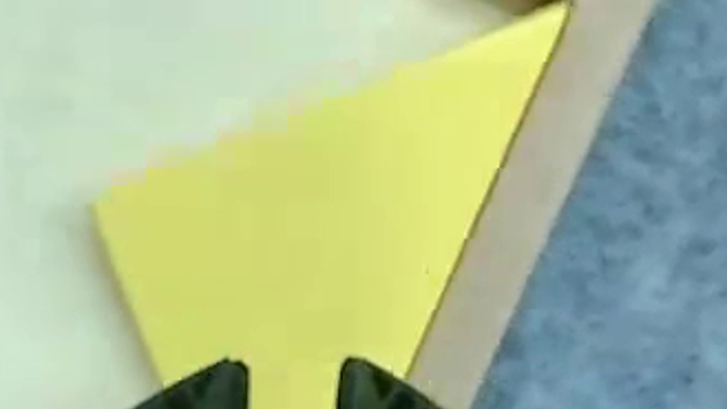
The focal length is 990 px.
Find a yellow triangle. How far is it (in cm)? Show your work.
Pixel: (290, 248)
Opposite edges: (114, 190), (424, 330)
Size in pixels = sqrt((424 - 114)^2 + (330 - 190)^2) = 340 px
True size ≈ 4.5 cm
Distance = focal length * true size / size in pixels = 990 * 4.5 / 340 = 13.1 cm
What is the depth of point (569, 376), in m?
0.142
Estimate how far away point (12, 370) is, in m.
0.145
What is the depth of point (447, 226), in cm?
13.2
